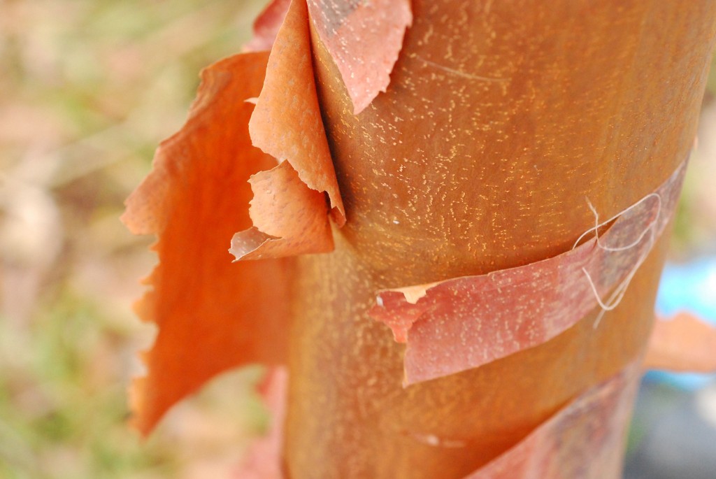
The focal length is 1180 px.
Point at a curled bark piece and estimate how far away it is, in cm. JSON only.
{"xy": [196, 247], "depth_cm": 26.6}
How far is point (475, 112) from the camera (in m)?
0.202
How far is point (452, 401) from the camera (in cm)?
25.1
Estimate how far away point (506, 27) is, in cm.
19.2
